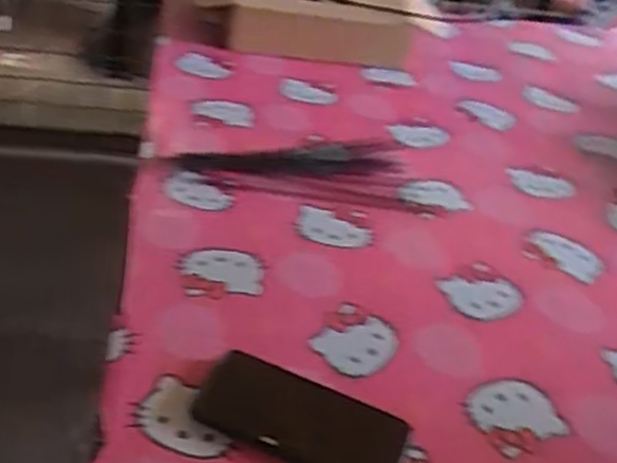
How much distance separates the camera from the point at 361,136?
1029 millimetres

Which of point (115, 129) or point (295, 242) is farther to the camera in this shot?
point (115, 129)

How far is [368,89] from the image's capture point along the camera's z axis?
1.160 m

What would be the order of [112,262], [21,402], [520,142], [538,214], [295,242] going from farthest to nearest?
[21,402], [112,262], [520,142], [538,214], [295,242]

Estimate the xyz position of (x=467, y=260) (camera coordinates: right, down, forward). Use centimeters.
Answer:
(16.7, 3.1, 85.0)

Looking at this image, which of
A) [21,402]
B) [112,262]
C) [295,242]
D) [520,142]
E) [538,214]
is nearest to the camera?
[295,242]

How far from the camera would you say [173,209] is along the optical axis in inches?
33.51

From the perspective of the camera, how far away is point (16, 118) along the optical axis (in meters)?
1.615

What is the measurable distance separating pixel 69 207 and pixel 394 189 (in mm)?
780

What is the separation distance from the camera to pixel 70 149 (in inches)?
62.08

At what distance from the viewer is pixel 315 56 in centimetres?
120.4

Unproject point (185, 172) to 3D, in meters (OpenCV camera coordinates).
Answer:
(-0.141, -0.067, 0.895)

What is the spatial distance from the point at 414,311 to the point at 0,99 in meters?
1.186

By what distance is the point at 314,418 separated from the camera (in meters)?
0.634

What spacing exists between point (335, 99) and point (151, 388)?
59.4 cm

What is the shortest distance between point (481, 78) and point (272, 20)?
0.340m

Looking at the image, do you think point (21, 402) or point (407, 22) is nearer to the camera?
point (407, 22)

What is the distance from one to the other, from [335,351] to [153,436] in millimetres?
184

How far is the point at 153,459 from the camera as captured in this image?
583 millimetres

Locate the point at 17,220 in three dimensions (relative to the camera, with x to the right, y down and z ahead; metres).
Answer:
(-0.564, -0.022, 1.497)

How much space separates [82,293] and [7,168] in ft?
0.931

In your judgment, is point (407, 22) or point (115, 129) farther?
point (115, 129)

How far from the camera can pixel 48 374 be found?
1677 mm
